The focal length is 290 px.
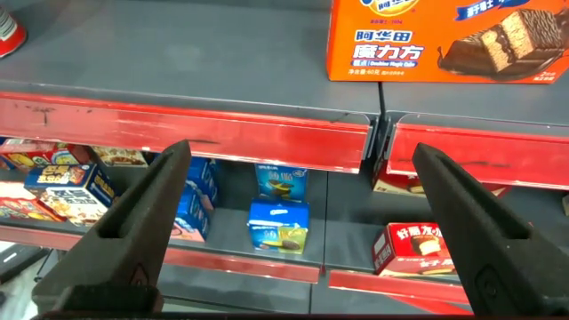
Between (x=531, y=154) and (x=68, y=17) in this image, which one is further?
(x=68, y=17)

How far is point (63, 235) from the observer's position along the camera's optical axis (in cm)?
60.2

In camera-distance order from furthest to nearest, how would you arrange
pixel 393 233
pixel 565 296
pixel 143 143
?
1. pixel 393 233
2. pixel 143 143
3. pixel 565 296

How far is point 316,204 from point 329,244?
0.290 feet

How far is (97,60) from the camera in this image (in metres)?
0.26

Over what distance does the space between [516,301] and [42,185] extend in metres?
0.62

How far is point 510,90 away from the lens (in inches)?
9.02

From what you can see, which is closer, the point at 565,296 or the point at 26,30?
the point at 565,296

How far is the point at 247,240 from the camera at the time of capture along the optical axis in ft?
1.90

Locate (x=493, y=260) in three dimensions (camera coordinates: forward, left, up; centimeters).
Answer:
(7.6, -5.6, -2.7)

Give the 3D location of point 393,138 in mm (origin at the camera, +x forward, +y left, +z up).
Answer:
(220, -84, 15)

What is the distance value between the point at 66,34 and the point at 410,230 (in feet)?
1.73

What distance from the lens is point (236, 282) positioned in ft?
2.65

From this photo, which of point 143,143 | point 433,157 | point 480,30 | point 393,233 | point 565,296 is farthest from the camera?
point 393,233

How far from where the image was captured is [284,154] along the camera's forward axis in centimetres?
23.9

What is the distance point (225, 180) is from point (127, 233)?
58.9 centimetres

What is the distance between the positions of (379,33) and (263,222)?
1.143ft

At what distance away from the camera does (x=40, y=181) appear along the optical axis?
485 millimetres

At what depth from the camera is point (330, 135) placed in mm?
223

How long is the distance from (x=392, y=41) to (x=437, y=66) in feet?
0.15

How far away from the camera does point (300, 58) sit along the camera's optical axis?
25.7 centimetres

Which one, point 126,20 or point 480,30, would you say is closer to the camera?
point 480,30

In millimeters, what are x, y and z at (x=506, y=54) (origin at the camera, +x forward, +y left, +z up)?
(211, -165, 76)
